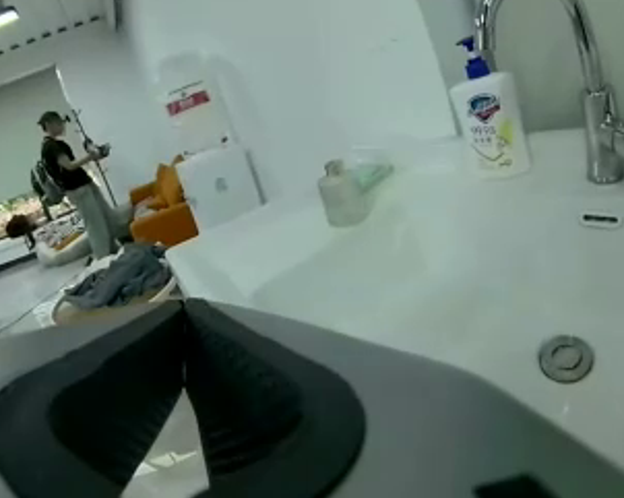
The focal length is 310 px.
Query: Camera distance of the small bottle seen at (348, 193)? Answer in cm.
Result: 51.4 centimeters
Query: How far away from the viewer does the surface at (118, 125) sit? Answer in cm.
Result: 309.4 centimeters
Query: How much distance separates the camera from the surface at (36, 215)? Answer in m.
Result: 3.008 meters
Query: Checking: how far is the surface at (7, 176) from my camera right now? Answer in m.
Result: 2.566 meters
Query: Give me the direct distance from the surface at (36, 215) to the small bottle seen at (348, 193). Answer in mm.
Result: 4334 millimeters
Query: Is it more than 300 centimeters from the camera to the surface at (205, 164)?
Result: no
